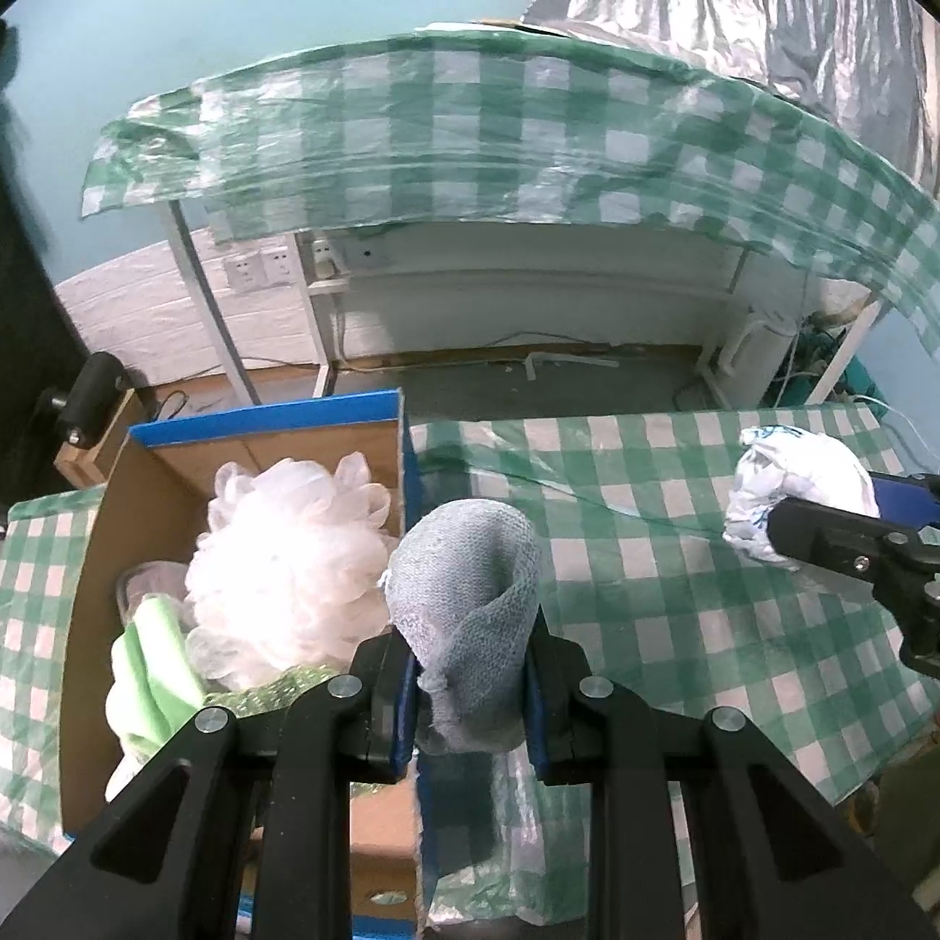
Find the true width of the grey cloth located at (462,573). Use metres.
0.029 metres or so.
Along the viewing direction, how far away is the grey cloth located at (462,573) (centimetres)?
Roughly 9.1 centimetres from the viewpoint.
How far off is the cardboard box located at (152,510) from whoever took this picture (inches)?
Looks like 11.2 inches.
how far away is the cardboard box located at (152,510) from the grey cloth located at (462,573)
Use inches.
roughly 12.3 inches
